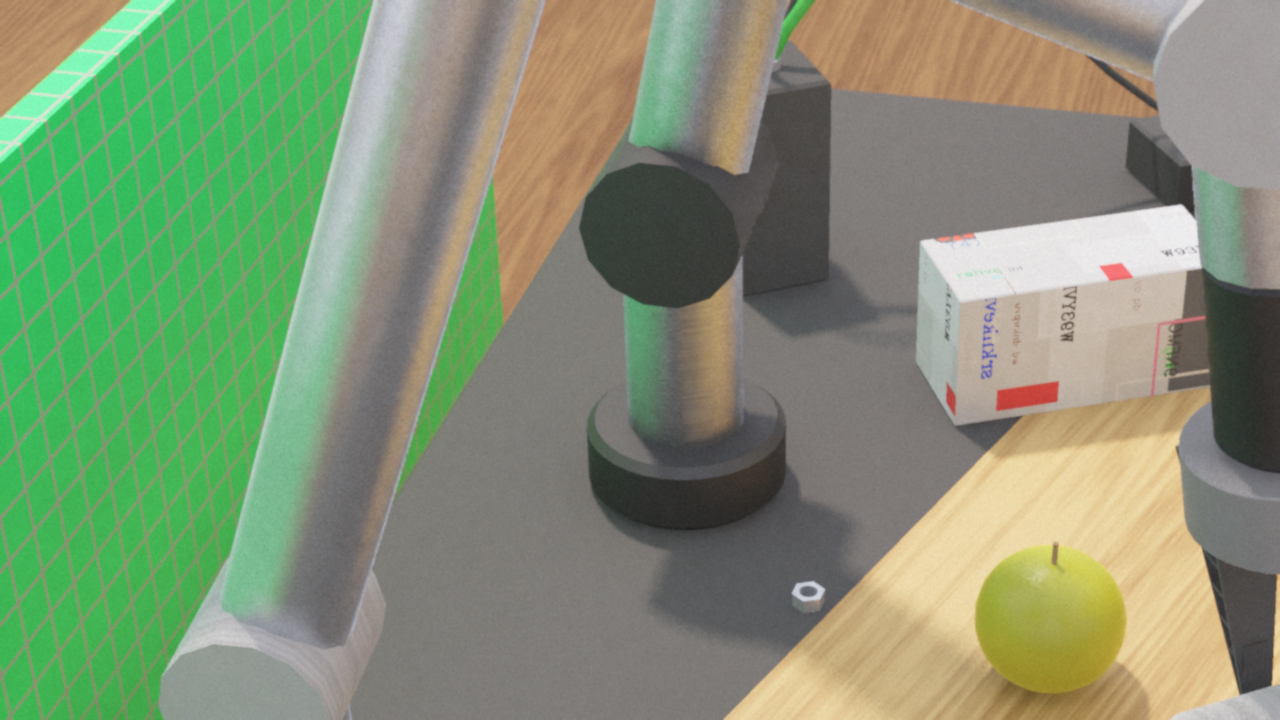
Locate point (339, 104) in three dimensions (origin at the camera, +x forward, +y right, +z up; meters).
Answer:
(1.345, -0.167, 0.142)

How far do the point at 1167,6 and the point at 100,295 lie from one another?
1.914ft

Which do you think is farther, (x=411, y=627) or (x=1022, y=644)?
(x=411, y=627)

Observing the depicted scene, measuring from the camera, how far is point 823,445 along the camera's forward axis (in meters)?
1.171

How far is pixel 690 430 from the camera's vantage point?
1.105 meters

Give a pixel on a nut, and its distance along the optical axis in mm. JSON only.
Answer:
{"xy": [808, 597], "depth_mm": 1059}

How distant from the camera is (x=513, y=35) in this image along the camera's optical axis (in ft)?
2.358

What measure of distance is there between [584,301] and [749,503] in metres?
0.220

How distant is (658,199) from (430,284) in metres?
0.277

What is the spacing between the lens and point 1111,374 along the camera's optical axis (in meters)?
1.185

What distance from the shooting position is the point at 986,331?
3.789 feet

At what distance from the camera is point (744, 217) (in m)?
1.040

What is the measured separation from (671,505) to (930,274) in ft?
0.609

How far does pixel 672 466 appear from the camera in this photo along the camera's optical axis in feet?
3.604

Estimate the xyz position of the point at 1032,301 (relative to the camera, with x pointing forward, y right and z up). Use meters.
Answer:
(1.152, 0.187, 0.028)

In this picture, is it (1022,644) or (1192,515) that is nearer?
(1192,515)

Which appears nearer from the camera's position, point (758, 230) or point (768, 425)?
point (768, 425)

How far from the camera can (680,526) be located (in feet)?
3.641
